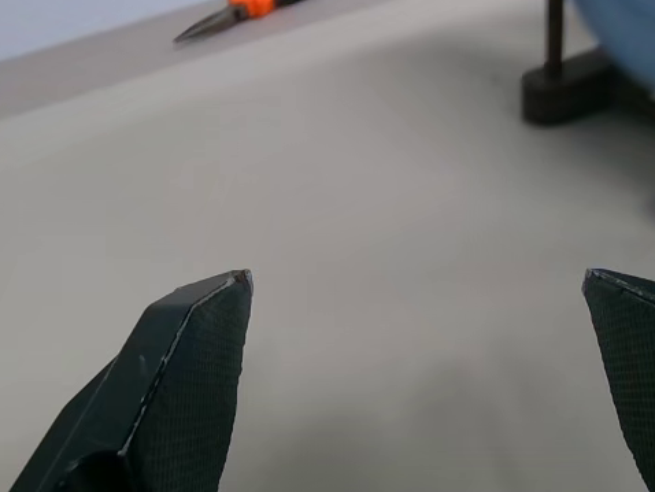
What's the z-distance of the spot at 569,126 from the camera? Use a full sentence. The distance from the camera to the spot at 569,126 is 22.4 cm.
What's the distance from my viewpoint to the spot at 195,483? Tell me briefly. The depth at the spot at 195,483 is 7.3 cm.
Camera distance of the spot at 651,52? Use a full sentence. The spot at 651,52 has a depth from the camera of 17.2 cm.
